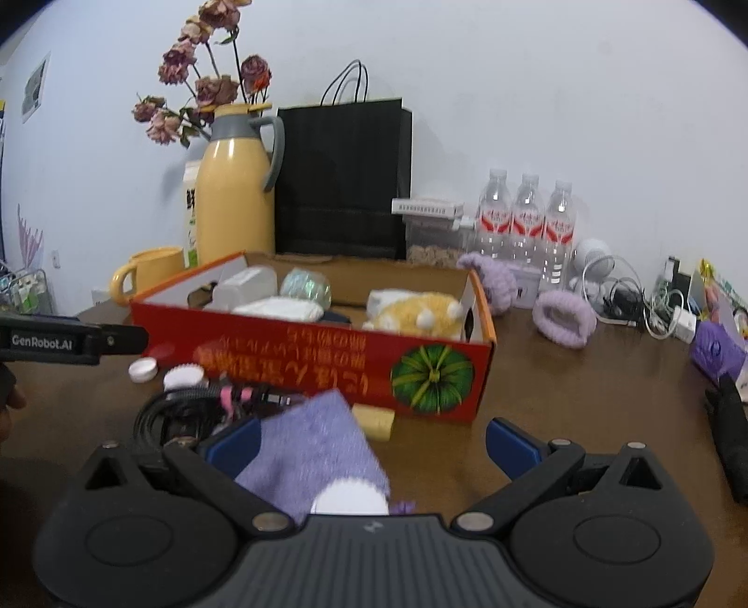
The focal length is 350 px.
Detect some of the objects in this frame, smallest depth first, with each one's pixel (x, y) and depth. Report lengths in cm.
1. purple cloth: [319, 442], 21.0 cm
2. yellow wooden block: [376, 423], 23.7 cm
3. red cardboard box: [445, 380], 24.1 cm
4. white bottle cap: [189, 375], 26.4 cm
5. white bottle cap: [143, 370], 27.7 cm
6. yellow plush toy: [429, 314], 30.5 cm
7. yellow mug: [148, 269], 43.6 cm
8. dried pink flower: [255, 74], 44.1 cm
9. dried pink flower: [210, 92], 44.6 cm
10. yellow thermos jug: [236, 179], 46.7 cm
11. dried pink flower: [163, 128], 48.2 cm
12. dried pink flower: [143, 112], 51.8 cm
13. clear plastic water bottle: [560, 220], 53.8 cm
14. clear plastic water bottle: [528, 213], 55.3 cm
15. black paper bag: [344, 166], 55.4 cm
16. clear plastic water bottle: [494, 216], 56.9 cm

